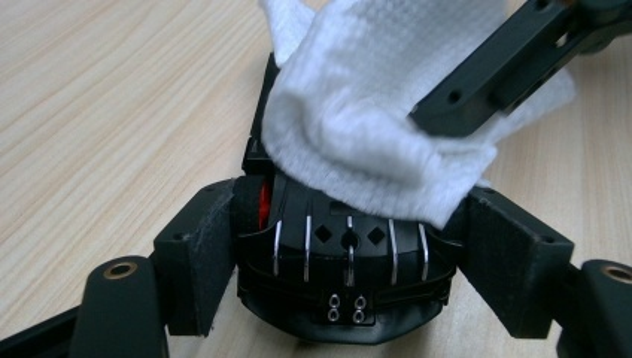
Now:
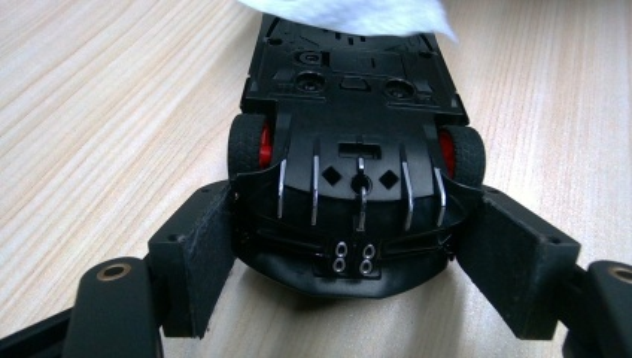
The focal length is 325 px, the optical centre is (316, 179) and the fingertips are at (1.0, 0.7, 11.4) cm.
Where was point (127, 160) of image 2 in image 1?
[117, 189]
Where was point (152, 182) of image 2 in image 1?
[140, 212]
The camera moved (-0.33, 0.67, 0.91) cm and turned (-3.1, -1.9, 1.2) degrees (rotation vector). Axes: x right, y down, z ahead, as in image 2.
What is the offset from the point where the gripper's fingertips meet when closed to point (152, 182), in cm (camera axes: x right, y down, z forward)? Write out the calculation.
Match in image 1: (140, 212)
Lens distortion: small
Without the rotation = (140, 212) rotated by (3.1, 1.9, -1.2) degrees = (155, 197)
Shift in y = 197 - 182 = 15 px
Pixels from centre = 197 - 179 = 18 px
Depth = (focal length * move down - pixels from centre * move ahead) / shift = (325 * 0.67 - 18 * 0.91) / 15 = (217.75 - 16.38) / 15 = 201.37 / 15 = 13.4 cm
Right of the camera = (x - centre x) * depth / focal length = (152 - 316) * 13.4 / 325 = -6.8 cm
Down from the camera = (y - centre y) * depth / focal length = (182 - 179) * 13.4 / 325 = 0.1 cm
From the fingertips = (right, down, depth) - fingertips = (-6.8, 0.1, 13.4) - (1.0, 0.7, 11.4) = (-7.8, -0.6, 2.0) cm
Would closing now pinch that exact spot? no
